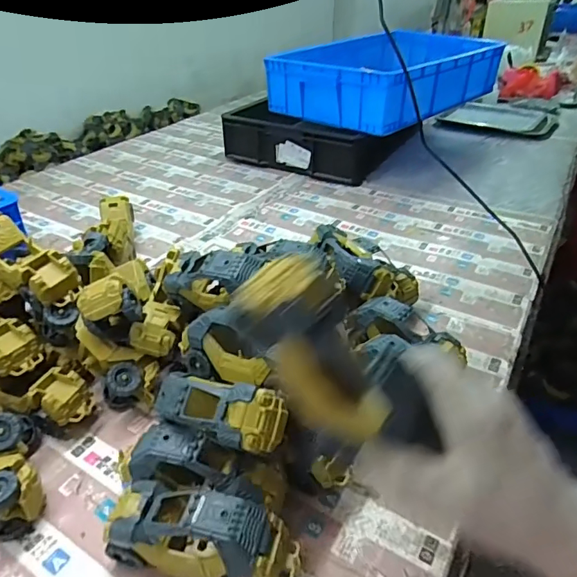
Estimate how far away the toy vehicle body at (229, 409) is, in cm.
46.1
